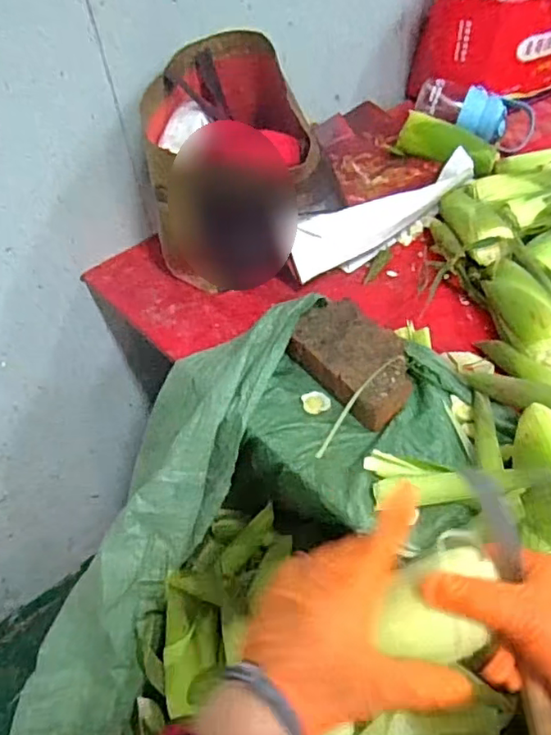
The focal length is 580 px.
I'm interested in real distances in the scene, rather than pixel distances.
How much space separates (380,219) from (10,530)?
3.024ft

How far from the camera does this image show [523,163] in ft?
3.422

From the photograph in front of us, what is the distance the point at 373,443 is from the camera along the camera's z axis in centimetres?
70.0

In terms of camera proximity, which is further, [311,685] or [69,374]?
[69,374]

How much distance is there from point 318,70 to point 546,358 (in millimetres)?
717

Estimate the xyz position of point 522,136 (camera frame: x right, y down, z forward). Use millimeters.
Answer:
(501, -468, 1170)

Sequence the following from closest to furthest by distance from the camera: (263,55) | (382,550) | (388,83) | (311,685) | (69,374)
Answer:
(311,685)
(382,550)
(263,55)
(69,374)
(388,83)

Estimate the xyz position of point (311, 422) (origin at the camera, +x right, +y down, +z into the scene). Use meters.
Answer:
(0.046, 0.071, 0.739)

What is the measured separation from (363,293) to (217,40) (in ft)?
1.450

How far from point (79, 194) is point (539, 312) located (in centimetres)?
68.5

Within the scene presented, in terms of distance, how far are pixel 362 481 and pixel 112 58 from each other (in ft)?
2.225

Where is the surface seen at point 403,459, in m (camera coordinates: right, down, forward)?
(0.150, 0.108, 0.676)

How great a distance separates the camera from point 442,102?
43.99 inches

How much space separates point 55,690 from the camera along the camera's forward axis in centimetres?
73.2

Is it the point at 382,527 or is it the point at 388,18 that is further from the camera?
the point at 388,18

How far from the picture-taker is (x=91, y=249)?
94.7 centimetres

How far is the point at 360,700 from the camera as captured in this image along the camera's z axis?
329 mm

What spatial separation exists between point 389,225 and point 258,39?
35.1cm

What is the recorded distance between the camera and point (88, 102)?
0.828 meters

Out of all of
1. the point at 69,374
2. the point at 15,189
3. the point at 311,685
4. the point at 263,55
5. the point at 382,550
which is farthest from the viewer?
the point at 69,374

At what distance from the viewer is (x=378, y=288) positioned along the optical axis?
35.82 inches

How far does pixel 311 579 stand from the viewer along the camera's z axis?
0.377 m

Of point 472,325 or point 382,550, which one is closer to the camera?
point 382,550
